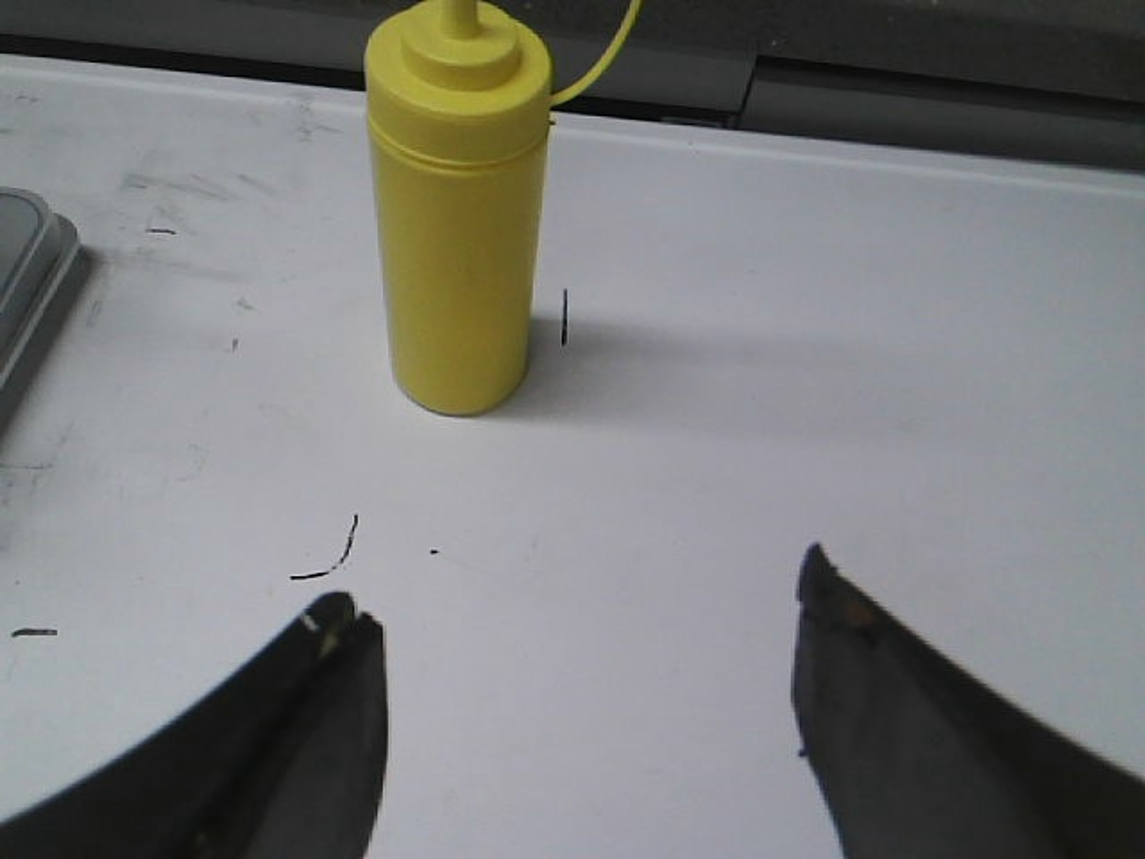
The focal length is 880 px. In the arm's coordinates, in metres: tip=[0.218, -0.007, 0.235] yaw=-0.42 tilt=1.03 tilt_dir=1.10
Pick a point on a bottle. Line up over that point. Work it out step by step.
Bottle: at (458, 76)
Where the gripper would land: below the picture
Error right in the picture ≈ -0.032 m
Error up in the picture ≈ 0.199 m
Picture right, in the arm's axes = (cos(yaw), sin(yaw)) = (cos(-0.42), sin(-0.42)) = (0.913, -0.408)
Picture up, in the arm's axes = (-sin(yaw), cos(yaw)) = (0.408, 0.913)
Move = error right · picture right + error up · picture up = -0.032 · (0.913, -0.408) + 0.199 · (0.408, 0.913) = (0.052, 0.195) m
New position = tip + move = (0.218, -0.007) + (0.052, 0.195) = (0.270, 0.188) m
Length of the move = √(0.052² + 0.195²) = 0.202 m
Lined up to begin with (within 0.02 m)? 0.202 ≥ 0.02, so no
